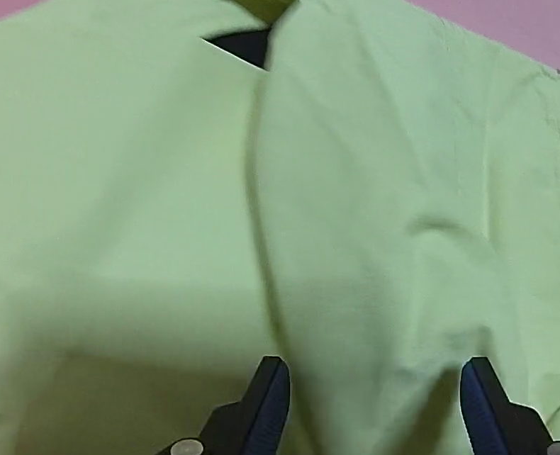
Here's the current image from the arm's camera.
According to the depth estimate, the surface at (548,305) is 195 mm from the camera.
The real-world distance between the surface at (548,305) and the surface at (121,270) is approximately 203 mm.
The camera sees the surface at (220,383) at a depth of 152 mm.
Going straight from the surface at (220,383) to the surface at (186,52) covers 155 mm.
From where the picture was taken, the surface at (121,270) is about 159 mm away.
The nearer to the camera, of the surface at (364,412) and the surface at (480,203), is the surface at (364,412).
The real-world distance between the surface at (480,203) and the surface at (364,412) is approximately 119 mm.
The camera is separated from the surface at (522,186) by 213 mm.
